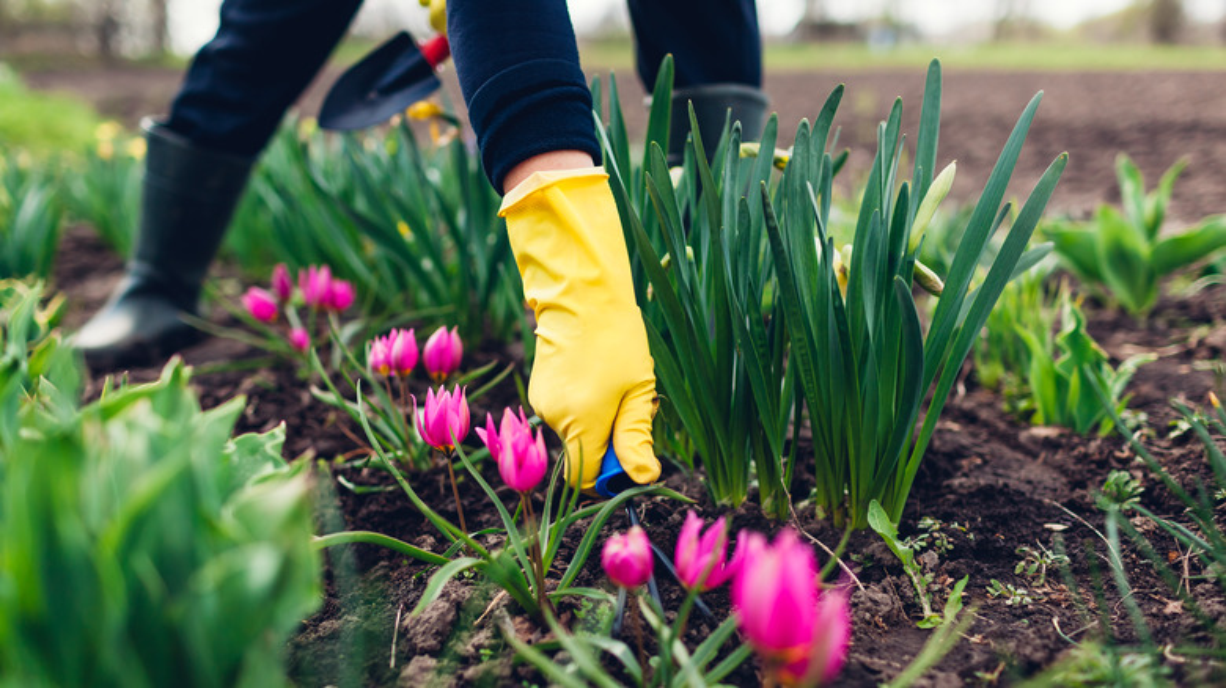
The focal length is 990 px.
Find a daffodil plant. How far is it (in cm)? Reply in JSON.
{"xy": [877, 303], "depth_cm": 69.4}
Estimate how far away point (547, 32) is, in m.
0.749
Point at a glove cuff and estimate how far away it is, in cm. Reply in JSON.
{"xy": [544, 182], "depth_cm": 73.6}
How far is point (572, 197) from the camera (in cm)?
75.7
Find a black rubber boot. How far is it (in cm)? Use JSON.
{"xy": [167, 252], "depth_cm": 131.5}
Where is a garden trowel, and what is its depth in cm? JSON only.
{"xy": [384, 82], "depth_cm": 107.2}
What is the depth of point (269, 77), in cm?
113.0
